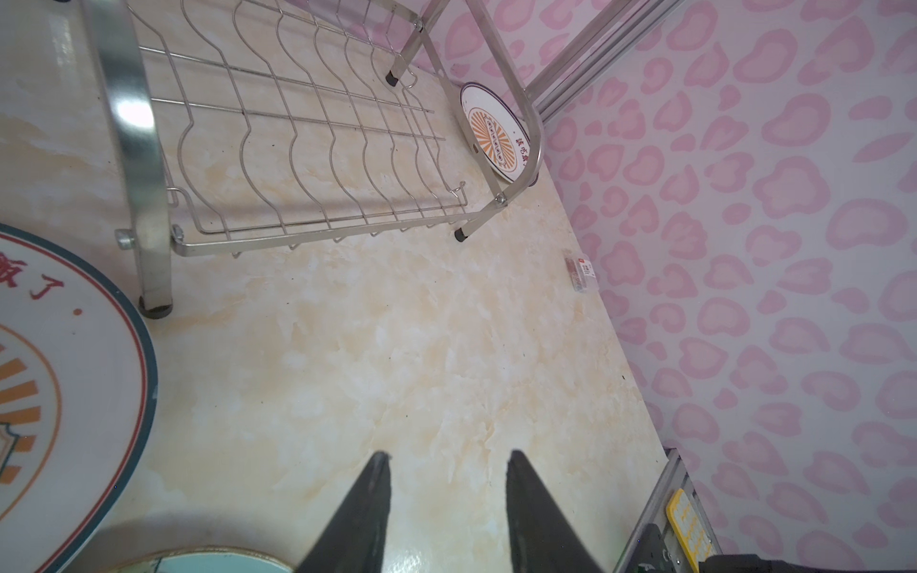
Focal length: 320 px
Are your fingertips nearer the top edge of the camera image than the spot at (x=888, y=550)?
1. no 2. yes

2.

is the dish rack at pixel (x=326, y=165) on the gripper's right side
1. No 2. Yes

1.

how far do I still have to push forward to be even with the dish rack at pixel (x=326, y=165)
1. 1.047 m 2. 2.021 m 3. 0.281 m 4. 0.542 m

3.

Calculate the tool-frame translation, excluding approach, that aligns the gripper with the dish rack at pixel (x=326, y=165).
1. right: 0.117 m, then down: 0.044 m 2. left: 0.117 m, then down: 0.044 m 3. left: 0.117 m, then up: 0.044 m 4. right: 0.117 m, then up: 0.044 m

3.

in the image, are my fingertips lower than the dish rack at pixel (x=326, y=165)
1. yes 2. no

1.

